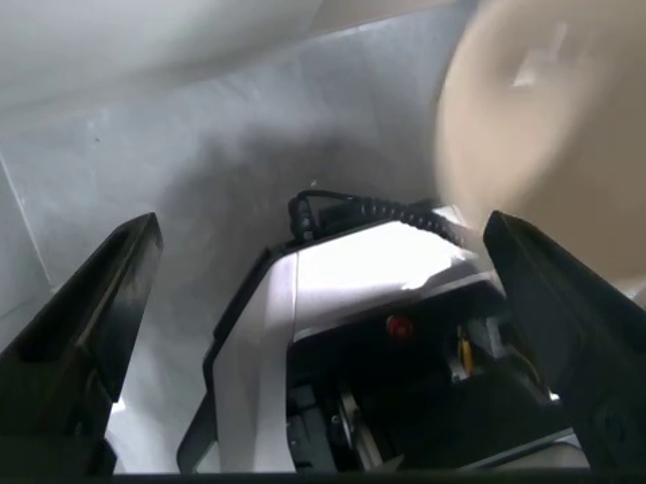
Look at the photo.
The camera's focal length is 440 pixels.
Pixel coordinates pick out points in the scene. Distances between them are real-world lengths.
Pixel (240,323) is how far from pixel (246,404)?
Around 98 mm.
For the log: distance between pixel (148,397) and pixel (338,116)?
~548 mm
Please tell me the depth of pixel (246,404) as seen from the camera.
494 mm or so.
Find the distance between pixel (240,323) and the camera.
Its depth is about 475 mm.
Where along the depth axis is pixel (148,397), counting from the camera?
706 mm or so.
